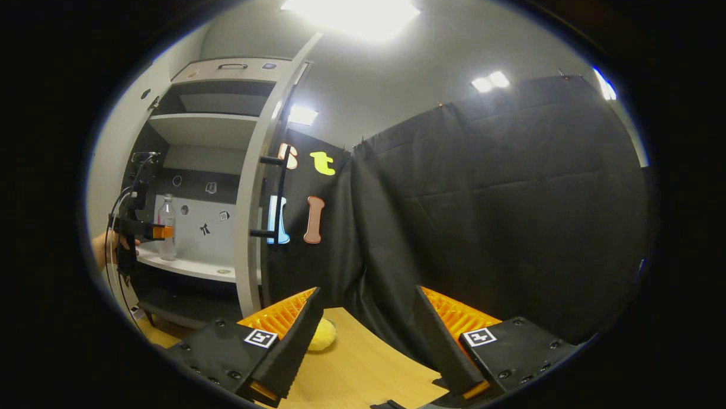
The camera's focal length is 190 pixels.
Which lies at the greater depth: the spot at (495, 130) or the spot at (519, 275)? the spot at (495, 130)
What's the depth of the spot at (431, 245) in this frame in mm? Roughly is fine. 898 millimeters
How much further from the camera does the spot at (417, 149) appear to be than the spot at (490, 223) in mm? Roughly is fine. 354 millimeters
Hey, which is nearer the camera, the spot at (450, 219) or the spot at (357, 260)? the spot at (450, 219)
